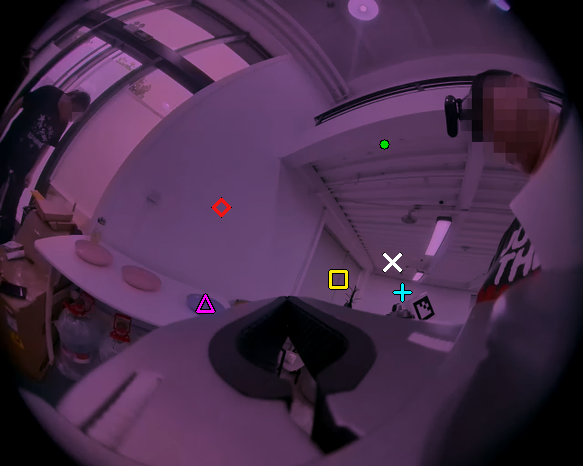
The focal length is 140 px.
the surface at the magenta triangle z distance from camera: 75.0 centimeters.
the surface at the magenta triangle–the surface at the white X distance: 506.9 centimeters.
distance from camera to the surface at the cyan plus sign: 389.3 centimeters.
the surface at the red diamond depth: 118.1 centimeters.
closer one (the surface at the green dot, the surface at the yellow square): The surface at the green dot.
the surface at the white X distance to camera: 389.5 centimeters.
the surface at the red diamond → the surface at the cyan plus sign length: 591.8 centimeters.
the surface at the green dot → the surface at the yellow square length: 311.3 centimeters.
